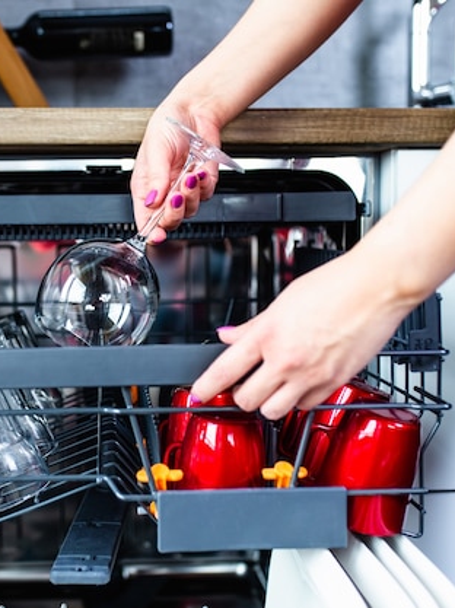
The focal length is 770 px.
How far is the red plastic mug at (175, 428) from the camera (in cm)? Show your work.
Opposite edges: (186, 387), (166, 465)
Actual size ≈ 7.9 cm
Apparent size = √((186 − 166)² + (465 − 387)²) = 81 px
Depth = focal length × actual size ÷ apparent size = 770 × 7.9 ÷ 81 = 75.1 cm
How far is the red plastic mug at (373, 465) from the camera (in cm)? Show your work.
Opposite edges: (369, 410), (369, 536)
Actual size ≈ 10.8 cm
Apparent size = 536 − 410 = 126 px
Depth = focal length × actual size ÷ apparent size = 770 × 10.8 ÷ 126 = 66.0 cm
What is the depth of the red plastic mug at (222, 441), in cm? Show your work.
Opposite edges: (223, 392), (223, 489)
Actual size ≈ 8.4 cm
Apparent size = 489 − 392 = 97 px
Depth = focal length × actual size ÷ apparent size = 770 × 8.4 ÷ 97 = 66.7 cm
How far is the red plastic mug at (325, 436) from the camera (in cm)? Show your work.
Opposite edges: (383, 392), (301, 483)
Actual size ≈ 11.5 cm
Apparent size = √((383 − 301)² + (483 − 392)²) = 122 px
Depth = focal length × actual size ÷ apparent size = 770 × 11.5 ÷ 122 = 72.6 cm
